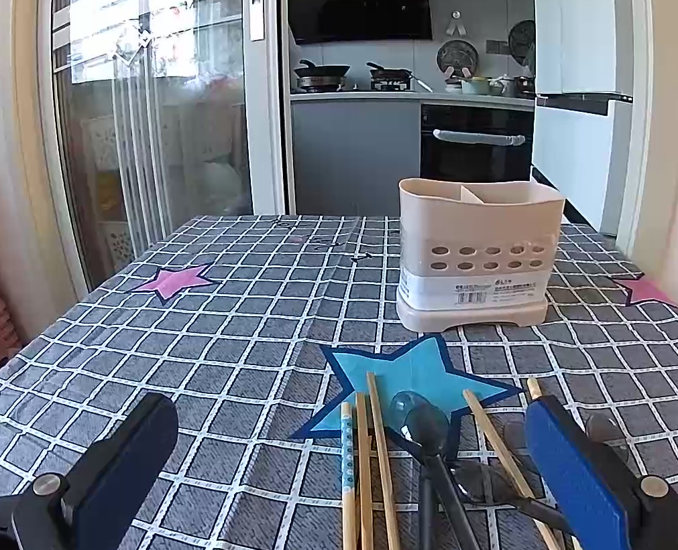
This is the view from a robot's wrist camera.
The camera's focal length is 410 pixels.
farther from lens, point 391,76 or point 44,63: Point 391,76
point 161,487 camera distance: 0.22 meters
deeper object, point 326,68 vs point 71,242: Point 326,68
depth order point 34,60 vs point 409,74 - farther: Point 409,74
